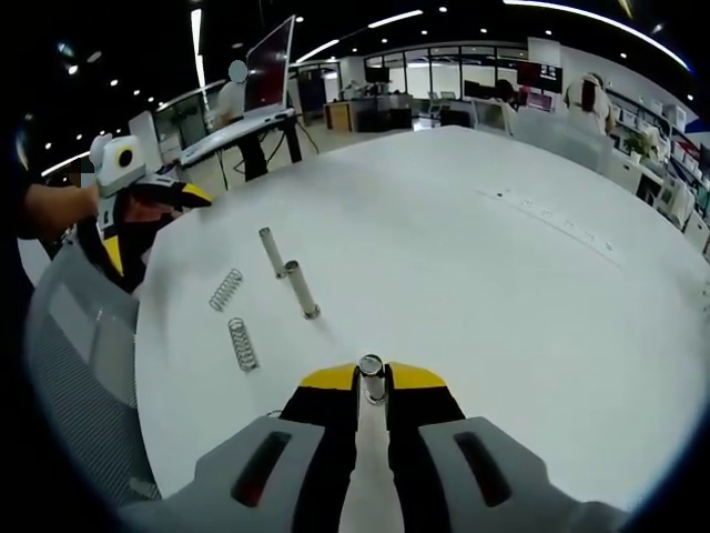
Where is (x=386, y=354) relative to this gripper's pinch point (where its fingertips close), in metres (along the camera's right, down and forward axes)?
(0.013, 0.008, 0.044)

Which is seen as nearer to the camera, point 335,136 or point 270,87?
point 270,87

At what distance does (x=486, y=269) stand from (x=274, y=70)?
577 mm

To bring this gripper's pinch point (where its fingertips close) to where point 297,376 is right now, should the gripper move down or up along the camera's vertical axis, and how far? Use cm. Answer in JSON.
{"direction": "down", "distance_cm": 2.6}

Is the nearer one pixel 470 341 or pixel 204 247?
pixel 470 341

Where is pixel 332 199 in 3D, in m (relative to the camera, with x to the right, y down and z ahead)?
(-0.053, -0.106, 0.382)

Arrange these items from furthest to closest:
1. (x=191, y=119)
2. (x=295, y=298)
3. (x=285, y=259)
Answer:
(x=191, y=119) → (x=285, y=259) → (x=295, y=298)

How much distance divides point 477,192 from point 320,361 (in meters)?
0.353

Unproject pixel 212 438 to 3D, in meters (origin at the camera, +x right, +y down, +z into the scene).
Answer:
(-0.118, 0.136, 0.115)

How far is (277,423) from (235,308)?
197 mm

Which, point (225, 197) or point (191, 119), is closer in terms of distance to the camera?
point (225, 197)

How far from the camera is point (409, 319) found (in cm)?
19.2

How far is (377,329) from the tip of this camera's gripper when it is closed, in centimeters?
6.4

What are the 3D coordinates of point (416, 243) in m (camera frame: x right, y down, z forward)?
(0.060, -0.022, 0.267)

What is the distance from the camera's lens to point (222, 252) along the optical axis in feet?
0.992

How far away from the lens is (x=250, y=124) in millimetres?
405

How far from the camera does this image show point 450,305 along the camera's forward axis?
19.6 centimetres

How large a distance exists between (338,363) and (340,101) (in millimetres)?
5280

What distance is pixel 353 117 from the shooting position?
416.9cm

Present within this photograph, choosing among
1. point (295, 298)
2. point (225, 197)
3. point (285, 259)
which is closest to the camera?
point (295, 298)

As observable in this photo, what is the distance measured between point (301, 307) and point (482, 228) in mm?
239

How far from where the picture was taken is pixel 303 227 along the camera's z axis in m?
0.323

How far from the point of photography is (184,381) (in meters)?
0.152

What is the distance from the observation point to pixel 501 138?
72.5cm

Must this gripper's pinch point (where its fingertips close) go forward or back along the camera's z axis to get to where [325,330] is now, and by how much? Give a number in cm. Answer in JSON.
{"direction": "forward", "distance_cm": 6.7}

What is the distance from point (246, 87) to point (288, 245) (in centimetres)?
64.1

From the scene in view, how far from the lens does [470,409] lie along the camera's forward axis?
0.126m
